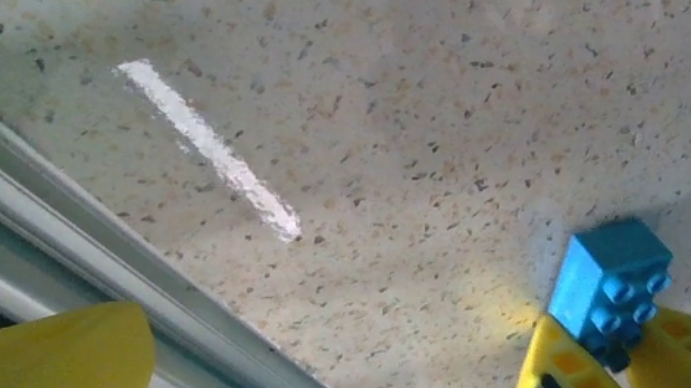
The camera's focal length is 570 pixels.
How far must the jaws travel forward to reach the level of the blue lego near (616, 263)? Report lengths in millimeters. 90 millimeters or so.
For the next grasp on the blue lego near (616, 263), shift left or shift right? right
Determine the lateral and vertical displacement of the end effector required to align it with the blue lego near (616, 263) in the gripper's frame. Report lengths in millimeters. The gripper should go 64 millimeters to the right and 61 millimeters down.
